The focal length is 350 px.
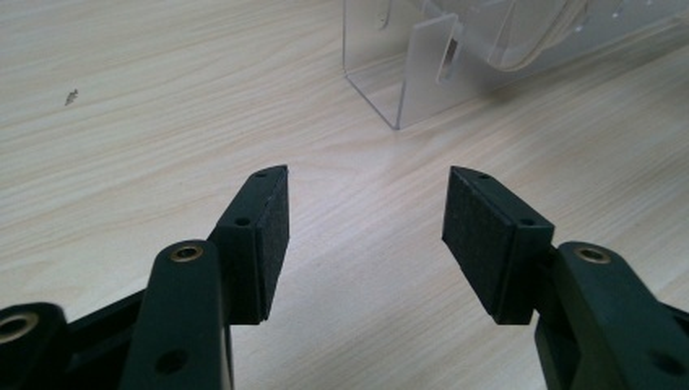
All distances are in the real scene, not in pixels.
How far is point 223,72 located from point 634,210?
26.7 centimetres

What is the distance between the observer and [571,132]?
0.724 ft

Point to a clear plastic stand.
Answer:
(407, 80)

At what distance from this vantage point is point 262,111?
0.227 meters

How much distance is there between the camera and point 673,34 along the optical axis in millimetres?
288

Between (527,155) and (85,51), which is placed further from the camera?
(85,51)

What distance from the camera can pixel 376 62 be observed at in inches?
9.90

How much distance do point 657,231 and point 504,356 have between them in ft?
0.368

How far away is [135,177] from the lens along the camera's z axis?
19.5 centimetres

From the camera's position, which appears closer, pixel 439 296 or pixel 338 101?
pixel 439 296

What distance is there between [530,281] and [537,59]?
21.5 centimetres

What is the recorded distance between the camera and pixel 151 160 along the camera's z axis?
20.2cm

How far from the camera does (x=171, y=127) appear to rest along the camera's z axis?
21.7 centimetres

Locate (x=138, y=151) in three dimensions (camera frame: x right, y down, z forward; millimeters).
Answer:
(-121, -25, 205)

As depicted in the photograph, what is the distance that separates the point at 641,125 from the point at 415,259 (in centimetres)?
18.3

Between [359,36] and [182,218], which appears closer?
[182,218]

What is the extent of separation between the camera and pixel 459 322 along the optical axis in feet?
0.498

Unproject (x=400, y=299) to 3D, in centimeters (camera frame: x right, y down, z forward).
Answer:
(2.5, 4.7, 15.7)
